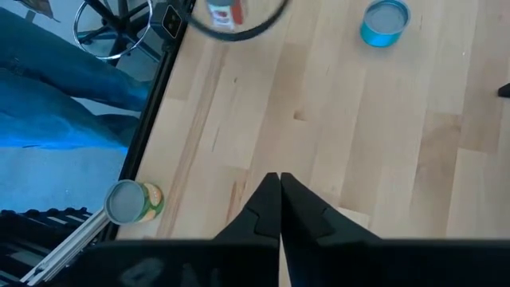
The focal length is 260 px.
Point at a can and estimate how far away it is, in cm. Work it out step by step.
Location: (386, 18)
Edges: (362, 23), (408, 23)
Apparent span = 408 − 362 = 46 px
True span ≈ 6.6 cm
Depth = focal length × true span ÷ apparent span = 260 × 6.6 ÷ 46 = 37.3 cm
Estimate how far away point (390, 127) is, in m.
0.384
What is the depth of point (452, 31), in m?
0.397
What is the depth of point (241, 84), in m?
0.442
